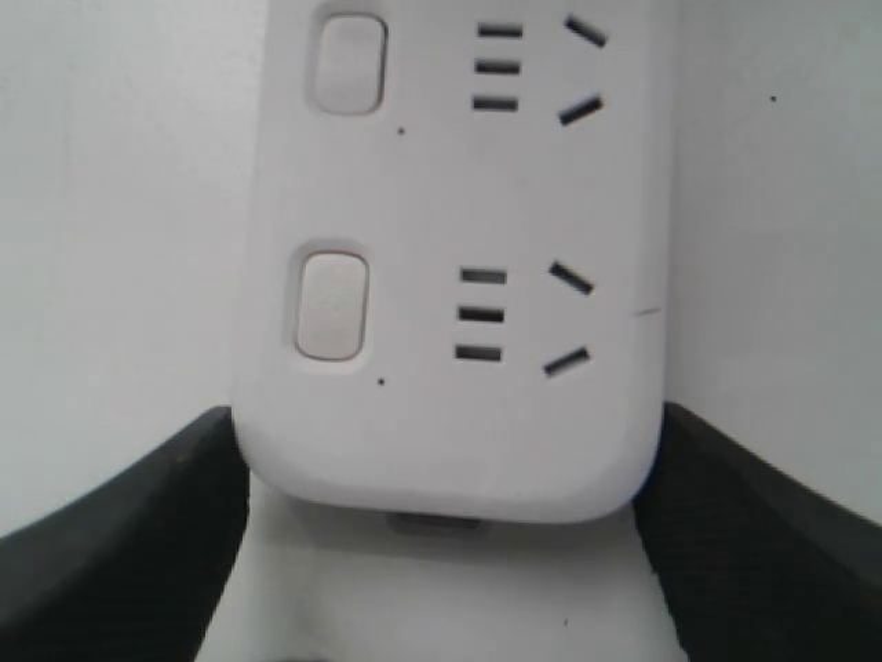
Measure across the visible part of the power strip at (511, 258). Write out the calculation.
Actual span: about 6.9 cm
Endpoints: (252, 249), (668, 264)
Span in pixels = sqrt((668 - 252)^2 + (264 - 249)^2) = 416 px
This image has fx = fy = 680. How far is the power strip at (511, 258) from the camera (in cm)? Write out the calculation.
Distance = focal length * actual span / span in pixels = 680 * 6.9 / 416 = 11.3 cm
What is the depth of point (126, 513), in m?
0.08
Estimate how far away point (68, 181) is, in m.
0.15
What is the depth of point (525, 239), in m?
0.11
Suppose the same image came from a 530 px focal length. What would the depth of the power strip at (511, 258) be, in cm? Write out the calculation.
Distance = focal length * actual span / span in pixels = 530 * 6.9 / 416 = 8.8 cm
